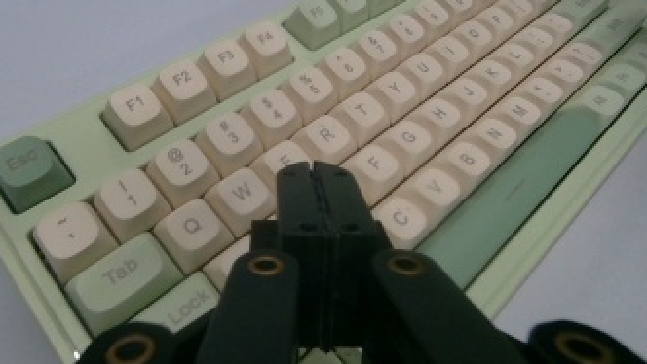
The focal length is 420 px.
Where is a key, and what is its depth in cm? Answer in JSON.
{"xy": [131, 277], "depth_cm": 11.4}
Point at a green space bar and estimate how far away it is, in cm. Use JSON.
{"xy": [466, 240], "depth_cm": 13.3}
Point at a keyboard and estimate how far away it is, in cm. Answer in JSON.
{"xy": [466, 74], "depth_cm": 17.7}
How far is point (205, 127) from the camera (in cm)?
14.0
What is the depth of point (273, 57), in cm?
16.3
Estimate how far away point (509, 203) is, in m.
0.141
